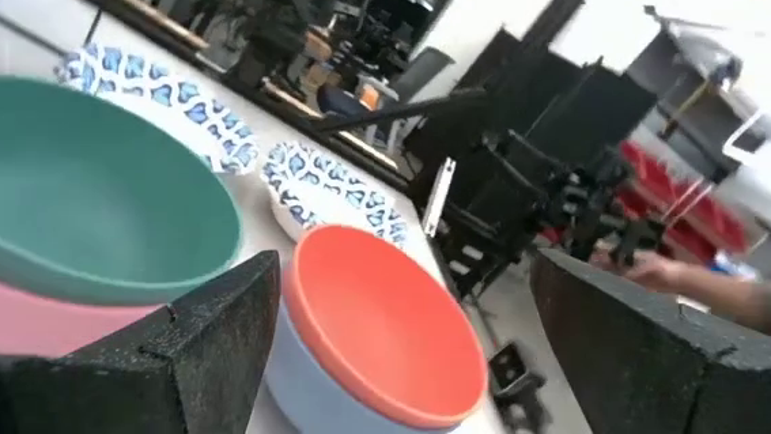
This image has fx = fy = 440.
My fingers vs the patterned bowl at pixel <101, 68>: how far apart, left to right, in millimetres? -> 245 mm to the left
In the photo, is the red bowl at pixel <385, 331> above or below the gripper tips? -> Below
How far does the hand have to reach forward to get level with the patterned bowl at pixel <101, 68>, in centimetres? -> 30.1 cm
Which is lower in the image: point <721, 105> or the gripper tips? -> The gripper tips
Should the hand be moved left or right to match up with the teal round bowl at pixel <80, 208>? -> Left
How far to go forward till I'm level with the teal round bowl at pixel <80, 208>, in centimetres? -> 12.5 cm
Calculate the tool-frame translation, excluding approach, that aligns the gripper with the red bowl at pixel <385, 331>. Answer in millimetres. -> 3 mm to the right, then 157 mm down
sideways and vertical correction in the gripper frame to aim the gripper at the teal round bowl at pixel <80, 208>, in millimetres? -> 167 mm to the left, then 34 mm down
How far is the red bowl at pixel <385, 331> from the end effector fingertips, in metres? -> 0.241 m
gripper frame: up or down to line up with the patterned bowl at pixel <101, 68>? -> Up
